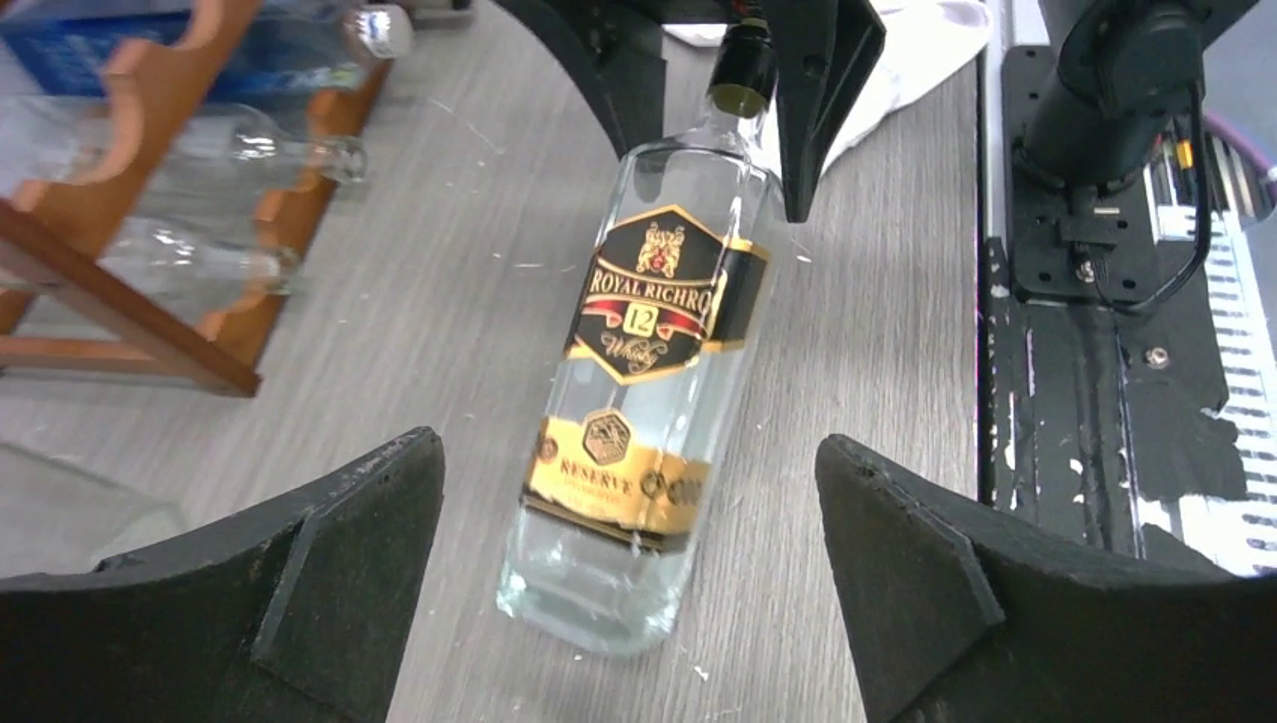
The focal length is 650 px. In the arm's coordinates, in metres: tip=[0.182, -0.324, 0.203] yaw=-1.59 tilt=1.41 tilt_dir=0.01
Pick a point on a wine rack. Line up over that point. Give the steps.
Wine rack: at (59, 217)
Spot straight below the gripper: (684, 564)
Offset right in the picture ≈ -0.273 m
Offset up in the picture ≈ 0.146 m
Picture right, in the arm's axes = (cos(yaw), sin(yaw)) = (cos(-1.59), sin(-1.59)) = (-0.019, -1.000)
Picture up, in the arm's axes = (-sin(yaw), cos(yaw)) = (1.000, -0.019)
Move = offset right · picture right + offset up · picture up = -0.273 · (-0.019, -1.000) + 0.146 · (1.000, -0.019) = (0.151, 0.270) m
Goal = tip + move = (0.182, -0.324) + (0.151, 0.270) = (0.333, -0.054) m
Length of the move = √(0.151² + 0.270²) = 0.309 m
Already lined up (within 0.02 m)? 0.309 ≥ 0.02, so no
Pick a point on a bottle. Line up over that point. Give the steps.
Bottle: at (654, 368)
Spot straight below the gripper: (684, 564)
Offset right in the picture ≈ -0.004 m
Offset up in the picture ≈ 0.060 m
Picture right, in the arm's axes = (cos(yaw), sin(yaw)) = (cos(-1.59), sin(-1.59)) = (-0.019, -1.000)
Picture up, in the arm's axes = (-sin(yaw), cos(yaw)) = (1.000, -0.019)
Move = offset right · picture right + offset up · picture up = -0.004 · (-0.019, -1.000) + 0.060 · (1.000, -0.019) = (0.060, 0.003) m
Goal = tip + move = (0.182, -0.324) + (0.060, 0.003) = (0.242, -0.321) m
Length of the move = √(0.060² + 0.003²) = 0.060 m
Already lined up (within 0.02 m)? 0.060 ≥ 0.02, so no
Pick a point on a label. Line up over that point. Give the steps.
Label: at (609, 482)
Spot straight below the gripper: (684, 564)
Offset right in the picture ≈ -0.023 m
Offset up in the picture ≈ 0.023 m
Picture right, in the arm's axes = (cos(yaw), sin(yaw)) = (cos(-1.59), sin(-1.59)) = (-0.019, -1.000)
Picture up, in the arm's axes = (-sin(yaw), cos(yaw)) = (1.000, -0.019)
Move = offset right · picture right + offset up · picture up = -0.023 · (-0.019, -1.000) + 0.023 · (1.000, -0.019) = (0.023, 0.023) m
Goal = tip + move = (0.182, -0.324) + (0.023, 0.023) = (0.205, -0.301) m
Length of the move = √(0.023² + 0.023²) = 0.033 m
Already lined up (within 0.02 m)? 0.033 ≥ 0.02, so no
